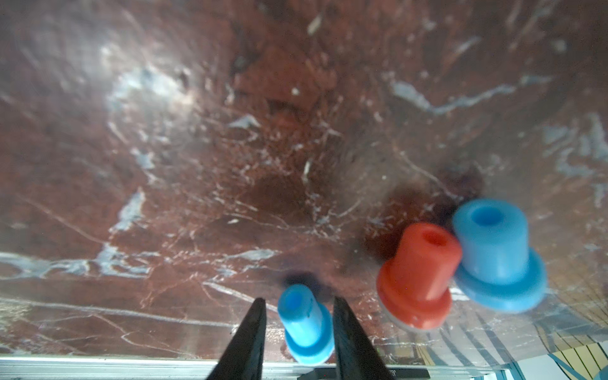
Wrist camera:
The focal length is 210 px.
* **distance from camera to the surface at (485, 334):** 21.0cm.
* **estimated depth of the small blue stamp seen at (304, 324):** 9.3cm.
* **distance the red stamp seen at (418, 276) to the small blue stamp seen at (304, 324):** 5.1cm.
* **camera-to-surface at (214, 320) distance:** 13.0cm.
* **distance camera to the red stamp seen at (418, 276):** 7.3cm.
* **depth at the surface at (129, 309):** 11.1cm.
